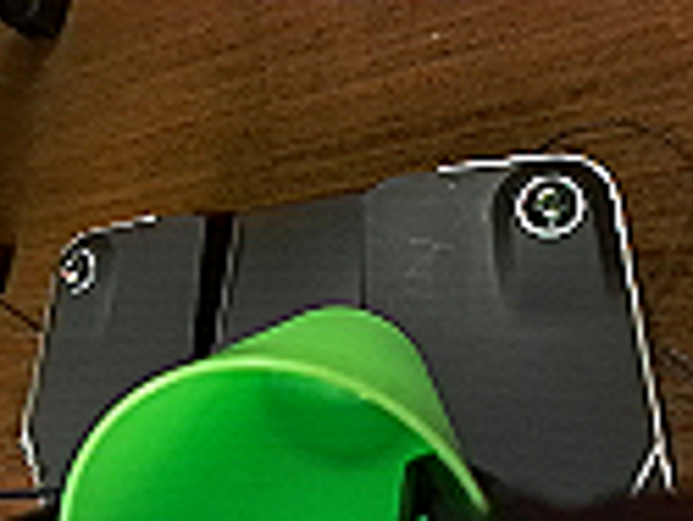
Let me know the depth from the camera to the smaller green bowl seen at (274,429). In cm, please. 17.6
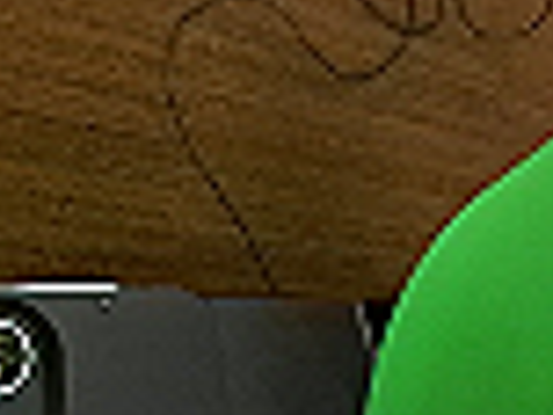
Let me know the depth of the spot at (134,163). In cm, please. 88.5
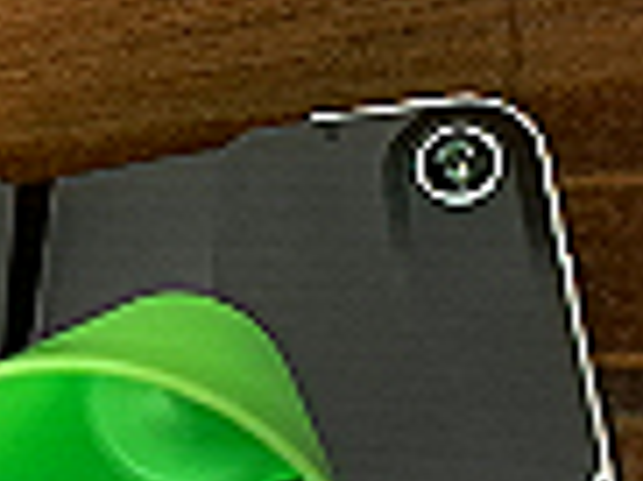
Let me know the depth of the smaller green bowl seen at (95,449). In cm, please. 16.3
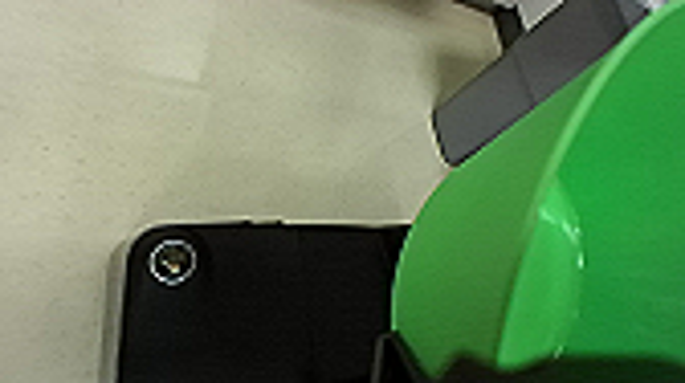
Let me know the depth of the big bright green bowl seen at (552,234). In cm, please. 18.0
